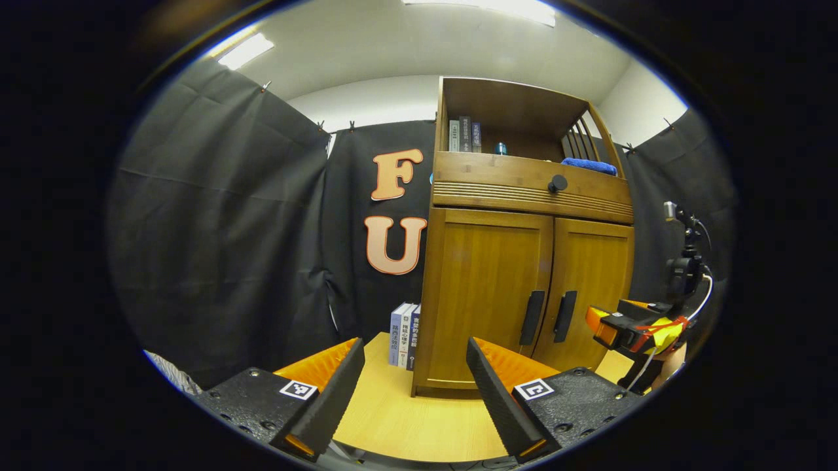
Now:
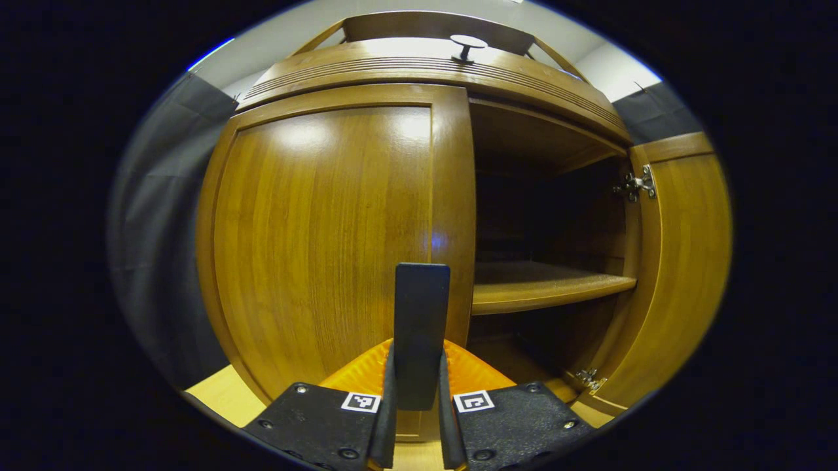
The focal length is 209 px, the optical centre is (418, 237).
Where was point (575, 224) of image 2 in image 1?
hidden
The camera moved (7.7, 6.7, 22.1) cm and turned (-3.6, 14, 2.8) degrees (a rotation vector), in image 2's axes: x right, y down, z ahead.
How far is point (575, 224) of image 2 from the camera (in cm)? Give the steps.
In image 1: hidden, so can't triangulate
Depth by eye ≈ 30.8 cm
